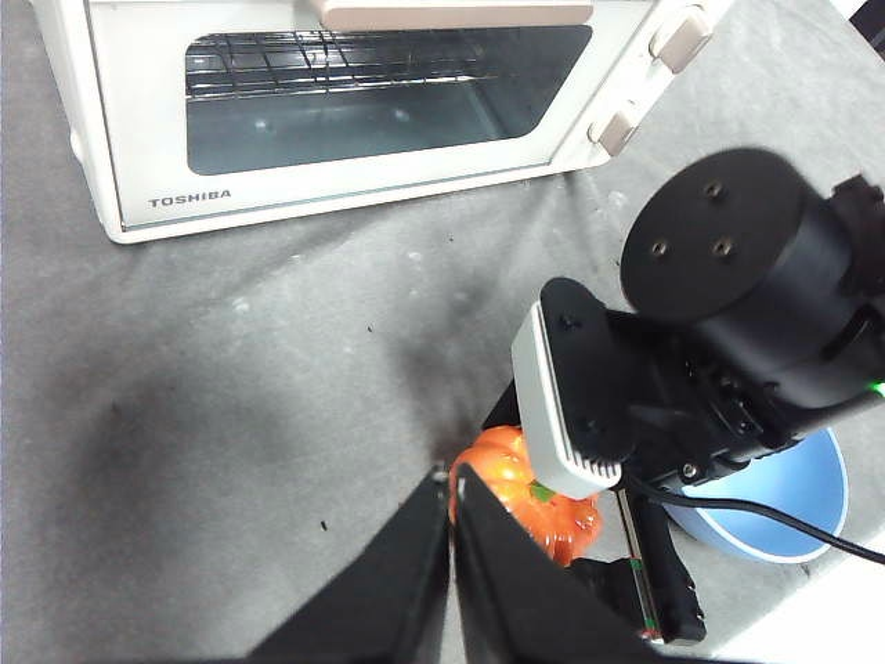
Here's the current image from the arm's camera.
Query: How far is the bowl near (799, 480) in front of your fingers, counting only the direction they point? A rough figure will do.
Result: 24cm along the approach axis.
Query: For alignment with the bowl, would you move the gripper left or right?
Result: The bowl? right.
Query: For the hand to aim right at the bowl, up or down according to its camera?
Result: The gripper should go down.
